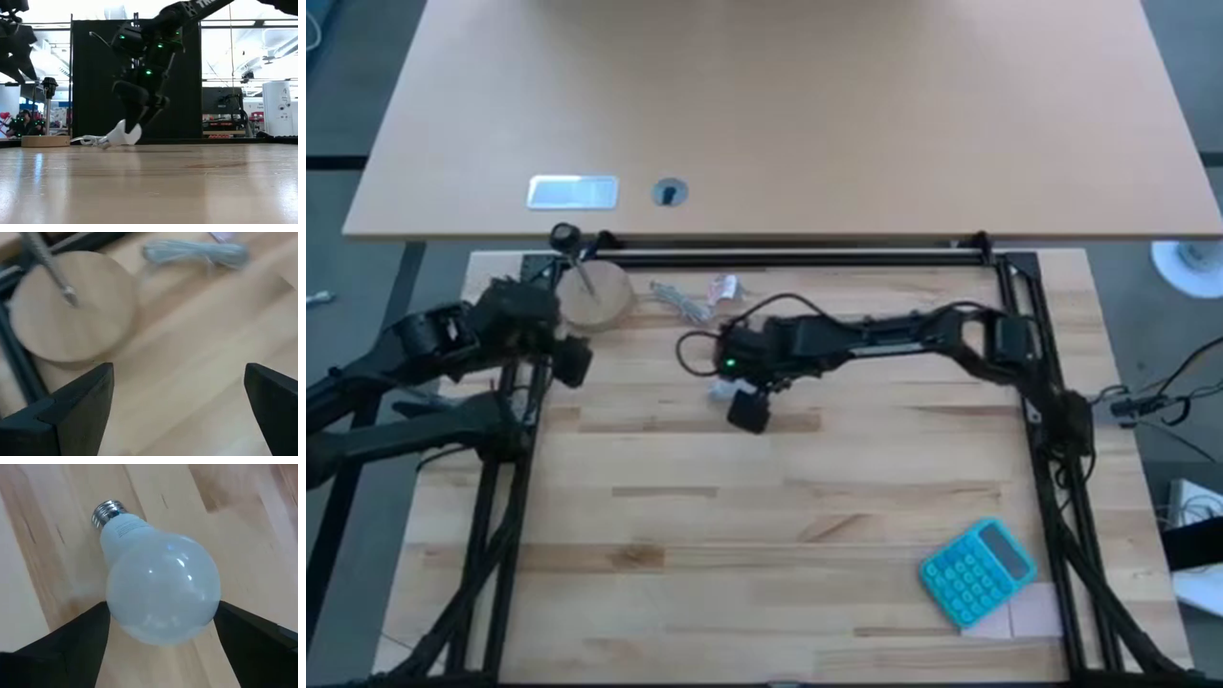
<question>Verify: TCP axis passes within 5cm of the dark rod at (41, 243). (Y/N)</question>
<answer>N.</answer>
<question>How deep is the dark rod at (41, 243) relative to the fingertips, in the gripper's pointing direction?</question>
<answer>10.1cm.</answer>
